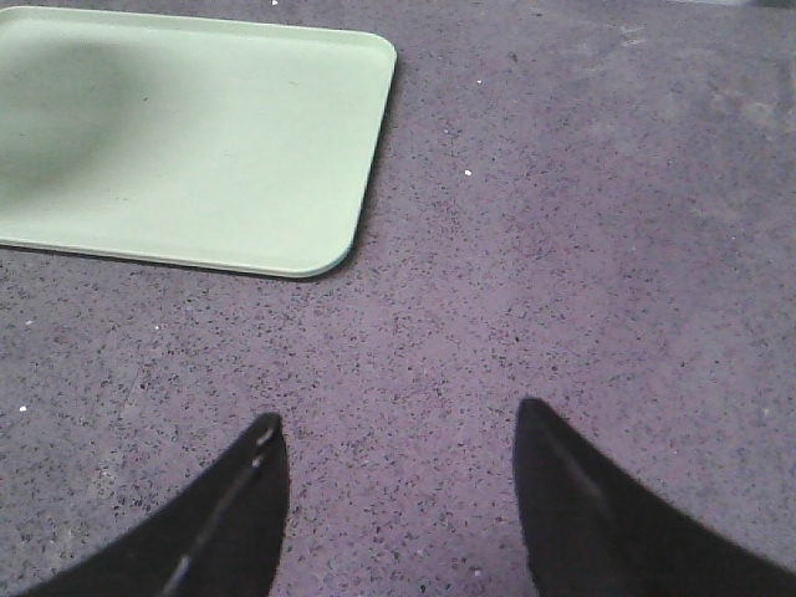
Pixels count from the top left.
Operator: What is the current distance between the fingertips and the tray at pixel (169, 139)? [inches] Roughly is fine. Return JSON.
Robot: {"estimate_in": 16}
